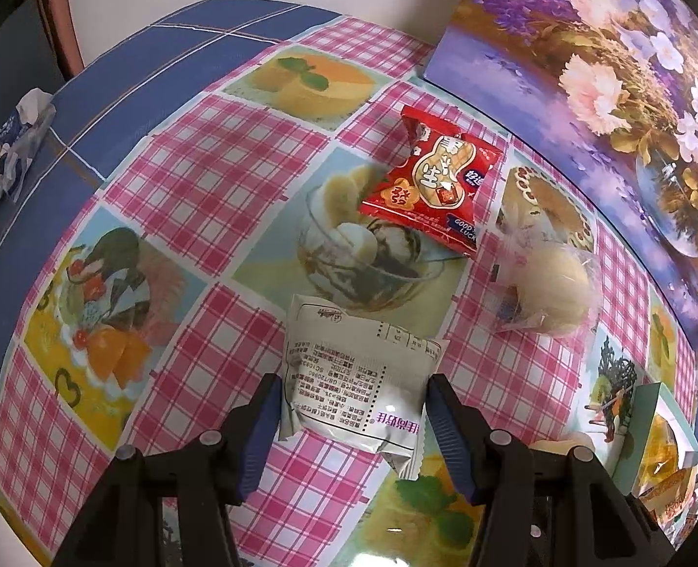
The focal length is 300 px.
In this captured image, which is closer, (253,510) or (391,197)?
(253,510)

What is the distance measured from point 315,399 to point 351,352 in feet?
0.075

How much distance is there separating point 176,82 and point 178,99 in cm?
3.6

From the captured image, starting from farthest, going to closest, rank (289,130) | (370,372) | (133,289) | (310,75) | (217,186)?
(310,75), (289,130), (217,186), (133,289), (370,372)

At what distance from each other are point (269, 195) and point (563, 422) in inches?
9.96

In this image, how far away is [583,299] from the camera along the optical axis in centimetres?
14.0

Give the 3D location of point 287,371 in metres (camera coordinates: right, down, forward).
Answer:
(-0.024, 0.034, 0.112)

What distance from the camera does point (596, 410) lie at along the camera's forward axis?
0.163 m

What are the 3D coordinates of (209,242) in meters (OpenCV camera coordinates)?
(-0.080, -0.025, 0.159)

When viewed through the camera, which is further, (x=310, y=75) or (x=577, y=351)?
(x=310, y=75)

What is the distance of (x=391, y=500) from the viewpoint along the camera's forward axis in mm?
127

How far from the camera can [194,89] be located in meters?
0.203

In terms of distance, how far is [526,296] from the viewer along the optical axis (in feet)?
0.512

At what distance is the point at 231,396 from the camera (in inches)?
5.28

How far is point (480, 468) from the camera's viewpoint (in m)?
0.063

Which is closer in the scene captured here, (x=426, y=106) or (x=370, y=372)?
(x=370, y=372)

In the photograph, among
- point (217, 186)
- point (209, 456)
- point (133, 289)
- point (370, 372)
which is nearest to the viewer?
point (209, 456)

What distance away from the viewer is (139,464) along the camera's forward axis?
0.055 m

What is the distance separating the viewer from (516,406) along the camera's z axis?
0.511 feet

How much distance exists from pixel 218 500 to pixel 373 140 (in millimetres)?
223

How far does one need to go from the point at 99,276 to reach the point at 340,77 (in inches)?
9.93

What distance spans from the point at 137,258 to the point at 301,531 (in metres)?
0.180

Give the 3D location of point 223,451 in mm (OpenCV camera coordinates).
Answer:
(-35, 45, 68)
